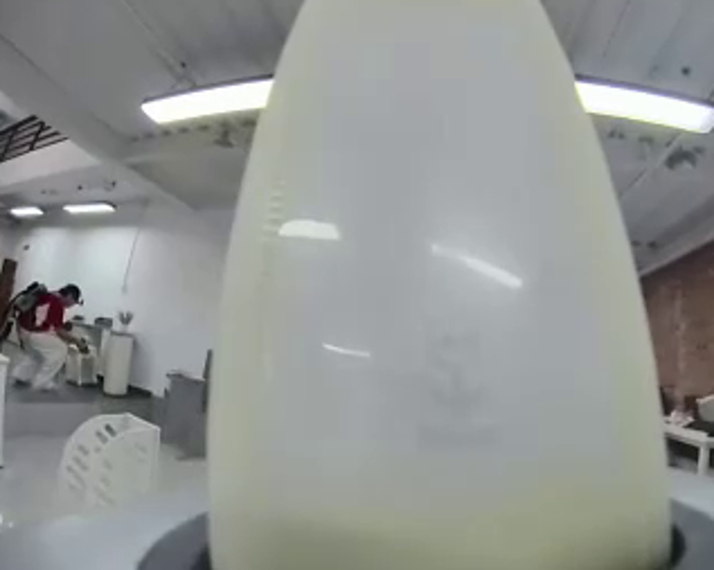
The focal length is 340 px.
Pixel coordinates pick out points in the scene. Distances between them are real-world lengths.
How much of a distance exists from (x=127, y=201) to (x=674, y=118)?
6.056 metres

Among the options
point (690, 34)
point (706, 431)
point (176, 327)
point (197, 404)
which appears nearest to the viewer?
point (690, 34)

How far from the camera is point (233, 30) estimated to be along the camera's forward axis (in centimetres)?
177.4

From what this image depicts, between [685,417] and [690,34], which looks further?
[685,417]

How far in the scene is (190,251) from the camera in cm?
416.7

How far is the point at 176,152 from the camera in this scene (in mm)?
2910

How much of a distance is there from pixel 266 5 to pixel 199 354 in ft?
11.211

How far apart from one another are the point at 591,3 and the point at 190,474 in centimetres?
411.2

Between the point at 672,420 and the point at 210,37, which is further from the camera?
the point at 672,420

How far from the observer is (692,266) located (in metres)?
2.451

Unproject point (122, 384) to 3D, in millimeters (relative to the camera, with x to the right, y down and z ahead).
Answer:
(-2748, 1104, 3648)

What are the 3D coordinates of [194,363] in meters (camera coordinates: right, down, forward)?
(-1.865, 0.876, 3.795)

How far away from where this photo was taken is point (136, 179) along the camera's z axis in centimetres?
349.9

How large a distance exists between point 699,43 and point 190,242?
502.9 cm

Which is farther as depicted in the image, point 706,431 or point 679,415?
point 679,415

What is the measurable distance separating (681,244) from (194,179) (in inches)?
217.79

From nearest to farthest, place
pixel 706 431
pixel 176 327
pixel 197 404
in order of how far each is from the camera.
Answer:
pixel 706 431 < pixel 197 404 < pixel 176 327

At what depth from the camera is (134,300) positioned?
165.49 inches

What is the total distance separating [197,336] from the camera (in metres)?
3.859

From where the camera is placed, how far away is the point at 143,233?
4.442 meters

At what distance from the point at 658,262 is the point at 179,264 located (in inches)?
229.74

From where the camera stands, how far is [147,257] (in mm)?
4316

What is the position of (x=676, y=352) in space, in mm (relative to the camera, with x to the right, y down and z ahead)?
(3368, 737, 2588)
